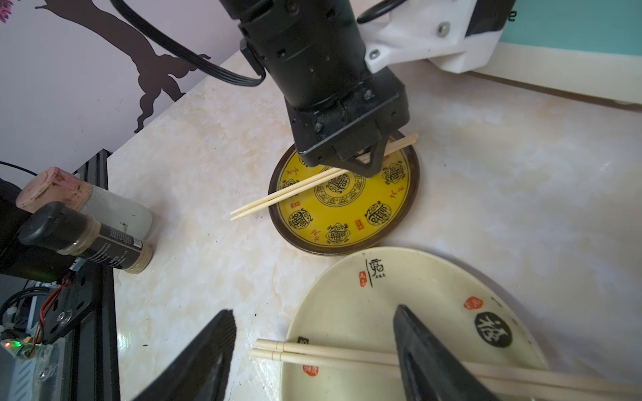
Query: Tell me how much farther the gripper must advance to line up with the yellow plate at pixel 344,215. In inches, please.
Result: 4.7 inches.
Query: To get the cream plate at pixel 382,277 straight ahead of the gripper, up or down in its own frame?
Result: Down.
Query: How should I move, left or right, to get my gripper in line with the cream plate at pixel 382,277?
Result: Right.
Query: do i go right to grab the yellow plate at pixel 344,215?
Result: Yep.
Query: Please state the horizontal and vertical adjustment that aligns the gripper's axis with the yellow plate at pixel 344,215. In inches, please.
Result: Right by 1.1 inches, then down by 1.0 inches.
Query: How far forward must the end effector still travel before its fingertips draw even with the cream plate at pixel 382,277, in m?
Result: 0.065 metres.
